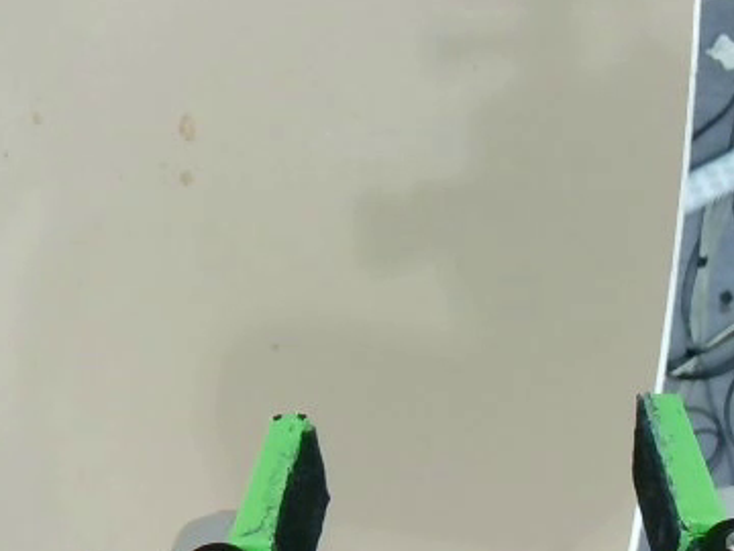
Camera distance of pixel x=308, y=172 in metres?
0.322 m.
Pixel x=168, y=501 — depth in metres?
0.383 m.
Compute the depth of pixel x=492, y=241 in camera coordinates. In metres, please.
0.325 m.
I want to know how far pixel x=19, y=152 is from the camera. In metres, please.
0.331 m.
What distance separates pixel x=482, y=288 from the camera in metres?
0.332 m.
depth from camera for pixel x=176, y=158
In metres, please.
0.325 m.
From pixel x=168, y=501, how far is pixel x=19, y=152 in metres?
0.197 m.
What's the range from the camera to pixel x=594, y=52 in metres?
0.296 m.
